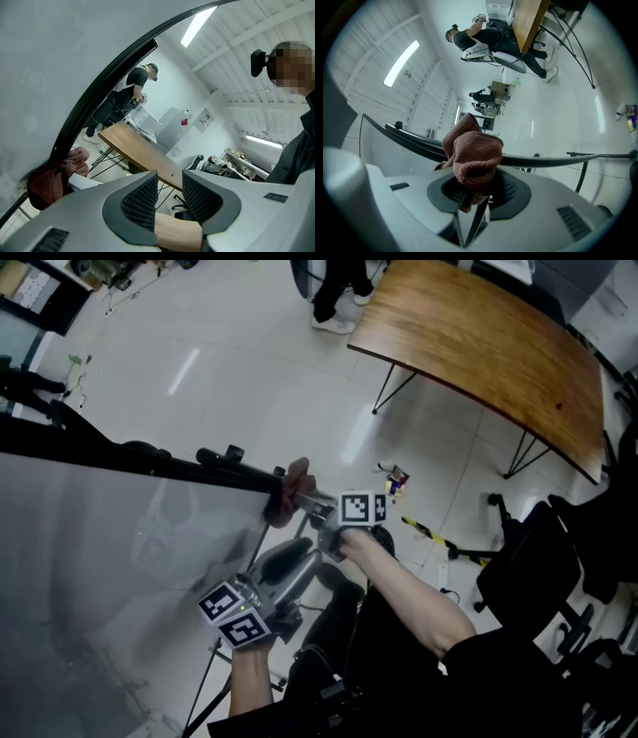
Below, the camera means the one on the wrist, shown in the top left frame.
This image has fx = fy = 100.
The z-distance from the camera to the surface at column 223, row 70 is 64.7 in.
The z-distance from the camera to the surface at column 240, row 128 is 112.6 in.
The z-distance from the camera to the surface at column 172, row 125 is 76.1 in.
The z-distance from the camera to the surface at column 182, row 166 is 103.5 in.
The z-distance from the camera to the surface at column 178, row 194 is 79.6 in.
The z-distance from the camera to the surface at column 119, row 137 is 28.4 in.
